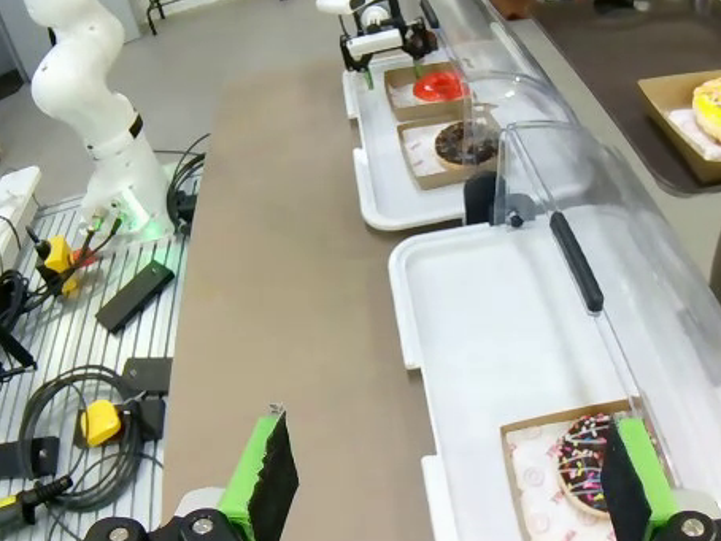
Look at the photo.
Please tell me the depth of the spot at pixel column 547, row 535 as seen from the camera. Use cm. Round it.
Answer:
Roughly 43 cm.
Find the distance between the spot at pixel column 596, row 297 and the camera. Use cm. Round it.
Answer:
Roughly 36 cm.
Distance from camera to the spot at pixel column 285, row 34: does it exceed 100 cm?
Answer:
Yep.
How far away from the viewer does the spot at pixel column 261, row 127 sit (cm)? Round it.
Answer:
Roughly 96 cm.
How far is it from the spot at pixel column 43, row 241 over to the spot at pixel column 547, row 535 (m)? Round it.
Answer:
Roughly 0.95 m.
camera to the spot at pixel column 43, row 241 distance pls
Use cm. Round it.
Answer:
Roughly 95 cm.
